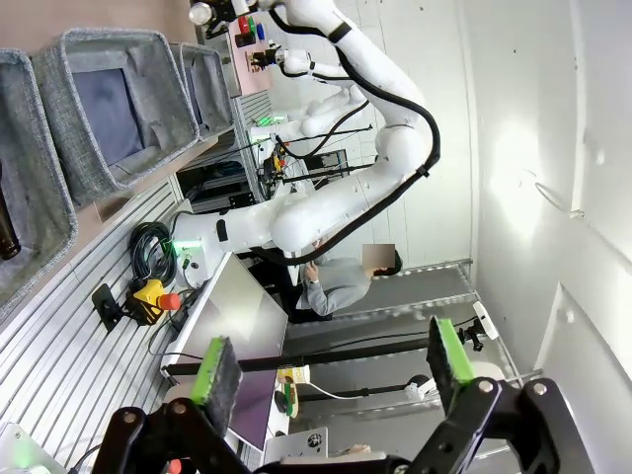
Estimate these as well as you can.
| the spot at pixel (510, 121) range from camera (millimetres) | 2592 |
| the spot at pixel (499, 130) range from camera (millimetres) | 2844 |
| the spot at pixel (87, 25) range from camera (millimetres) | 417 |
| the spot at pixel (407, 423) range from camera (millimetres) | 2619 |
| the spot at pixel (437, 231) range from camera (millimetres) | 4111 |
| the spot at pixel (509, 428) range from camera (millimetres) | 89 |
